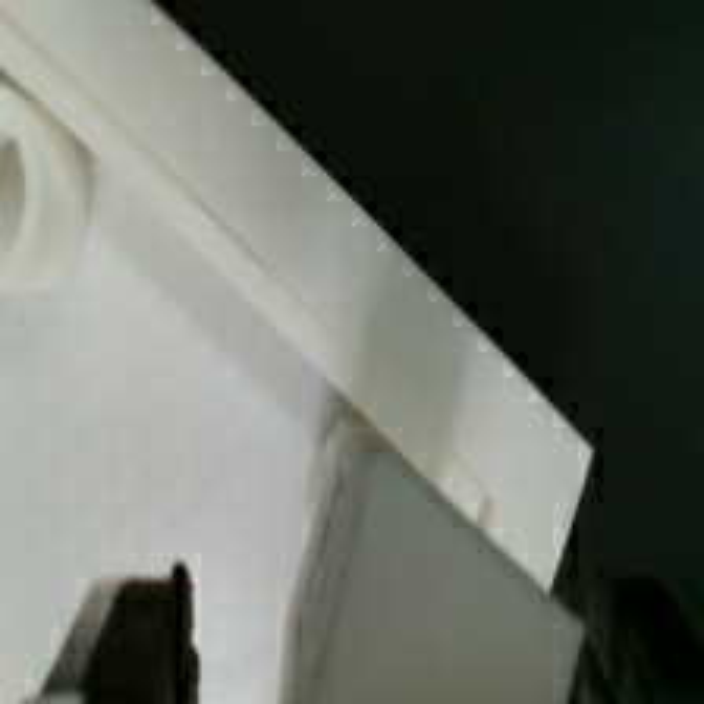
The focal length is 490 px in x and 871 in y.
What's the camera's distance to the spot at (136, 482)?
15.6 centimeters

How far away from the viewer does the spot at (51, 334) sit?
15.2 centimeters

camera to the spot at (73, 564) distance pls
15.6 centimeters

